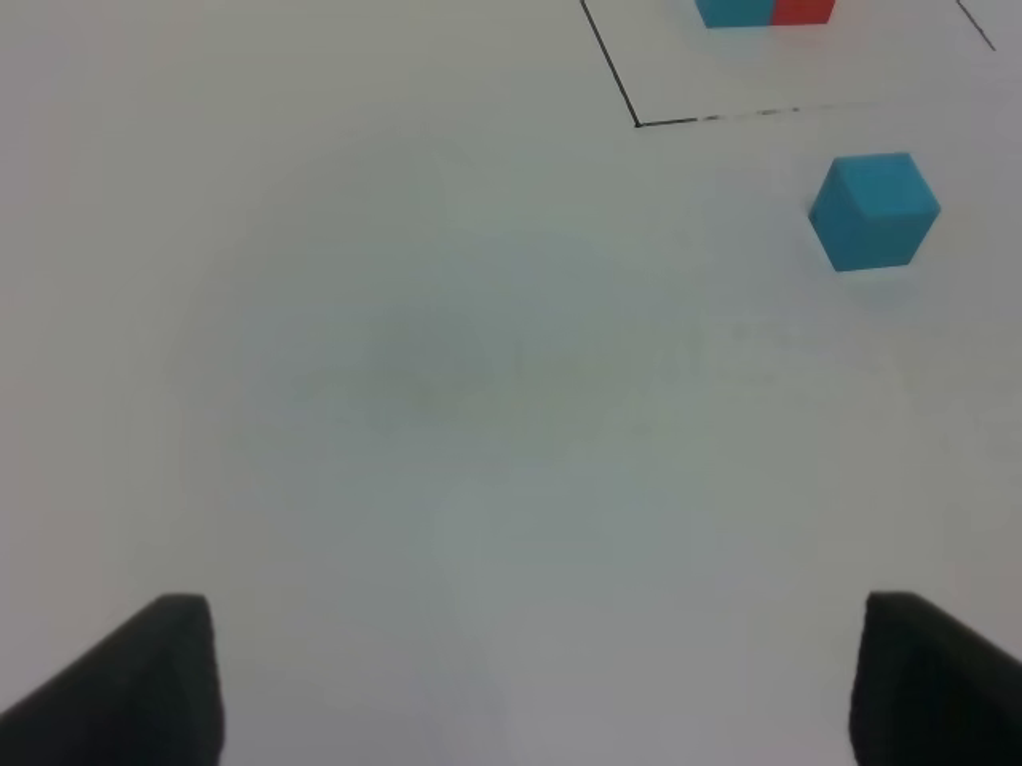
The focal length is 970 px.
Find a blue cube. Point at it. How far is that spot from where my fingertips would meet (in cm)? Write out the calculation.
Where the fingertips would meet: pixel (546, 625), depth ≈ 12.4 cm
Blue cube: pixel (872, 209), depth ≈ 44.4 cm
Forward = object depth − fingertip depth = 44.4 − 12.4 = 32.0 cm
Right of the fingertips ≈ 15.7 cm
Down from the fingertips ≈ -11.2 cm
Total distance = √(forward² + right² + down²) = √(32.0² + 15.7² + (-11.2)²) = 37.4 cm
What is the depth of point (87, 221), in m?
0.43
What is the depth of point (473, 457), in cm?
38.7
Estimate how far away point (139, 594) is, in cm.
34.1
